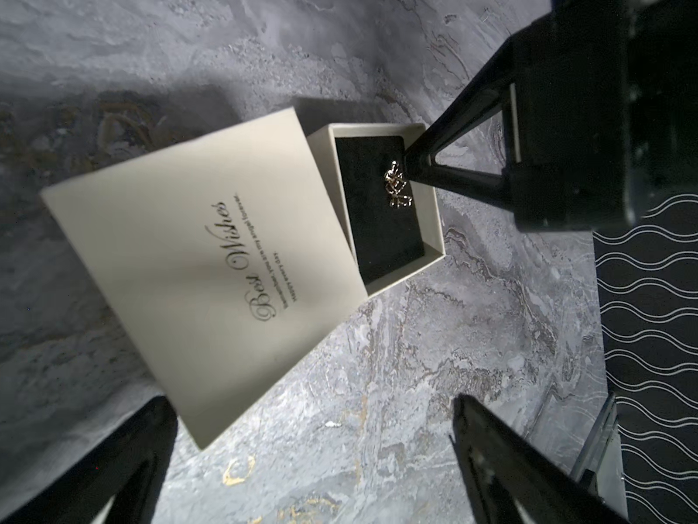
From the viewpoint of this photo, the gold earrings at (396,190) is 7 inches away.
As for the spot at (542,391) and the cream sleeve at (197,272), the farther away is the spot at (542,391).
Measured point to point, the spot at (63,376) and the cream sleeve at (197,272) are 2 inches apart.
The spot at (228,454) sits 5 inches from the camera.
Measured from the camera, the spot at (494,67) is 5 inches away.
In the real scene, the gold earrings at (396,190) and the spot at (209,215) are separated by 5 inches, point to point.
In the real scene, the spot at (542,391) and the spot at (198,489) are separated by 15 inches, point to point.
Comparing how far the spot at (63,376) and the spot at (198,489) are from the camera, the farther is the spot at (198,489).
